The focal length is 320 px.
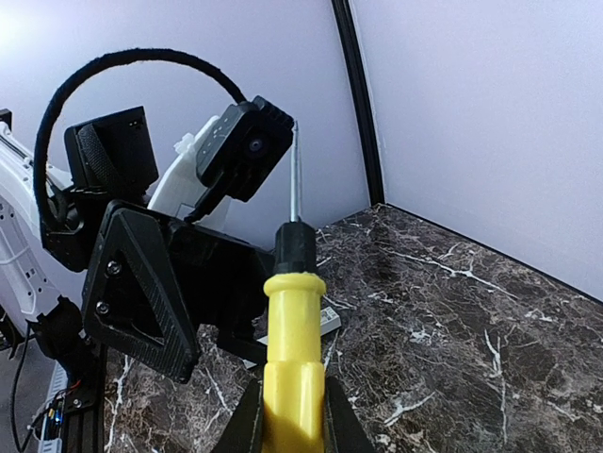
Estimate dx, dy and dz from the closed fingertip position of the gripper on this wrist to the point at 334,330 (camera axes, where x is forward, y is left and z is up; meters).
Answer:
(0.360, -0.062, -0.099)

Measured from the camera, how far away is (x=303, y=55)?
67.2 centimetres

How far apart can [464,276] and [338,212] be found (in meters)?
0.413

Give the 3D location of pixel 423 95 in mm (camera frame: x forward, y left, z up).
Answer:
(579, -264, 264)

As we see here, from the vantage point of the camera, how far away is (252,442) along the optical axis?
0.059m

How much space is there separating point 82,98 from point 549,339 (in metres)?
0.874

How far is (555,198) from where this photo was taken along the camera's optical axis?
1.278 feet

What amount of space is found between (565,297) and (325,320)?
38.0 centimetres

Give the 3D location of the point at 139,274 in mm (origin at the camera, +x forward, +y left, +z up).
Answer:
(123, 63, -19)

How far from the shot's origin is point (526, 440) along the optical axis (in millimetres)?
221

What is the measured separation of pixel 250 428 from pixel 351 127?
796mm

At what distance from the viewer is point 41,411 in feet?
1.211

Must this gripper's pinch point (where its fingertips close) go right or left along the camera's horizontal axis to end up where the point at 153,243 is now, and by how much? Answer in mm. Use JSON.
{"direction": "left", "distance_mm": 59}

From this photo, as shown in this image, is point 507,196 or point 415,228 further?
point 415,228

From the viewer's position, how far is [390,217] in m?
0.731

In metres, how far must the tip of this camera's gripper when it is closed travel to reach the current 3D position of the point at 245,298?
0.089

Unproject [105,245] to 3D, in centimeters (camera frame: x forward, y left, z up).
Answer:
(13.3, 8.7, -0.9)

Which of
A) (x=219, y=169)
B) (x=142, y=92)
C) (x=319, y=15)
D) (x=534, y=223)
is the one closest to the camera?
(x=219, y=169)

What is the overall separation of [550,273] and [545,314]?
0.405ft

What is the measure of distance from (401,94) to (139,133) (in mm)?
596

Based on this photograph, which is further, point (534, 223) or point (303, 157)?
point (303, 157)

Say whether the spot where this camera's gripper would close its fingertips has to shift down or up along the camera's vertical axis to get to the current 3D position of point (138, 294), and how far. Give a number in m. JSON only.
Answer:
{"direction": "up", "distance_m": 0.020}

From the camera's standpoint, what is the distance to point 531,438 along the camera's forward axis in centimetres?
22.0

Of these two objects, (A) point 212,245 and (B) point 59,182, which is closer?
(A) point 212,245

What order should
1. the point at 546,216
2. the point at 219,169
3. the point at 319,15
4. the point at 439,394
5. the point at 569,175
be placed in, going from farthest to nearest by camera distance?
the point at 319,15
the point at 546,216
the point at 569,175
the point at 439,394
the point at 219,169

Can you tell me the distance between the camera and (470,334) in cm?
37.5

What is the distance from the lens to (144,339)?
119mm
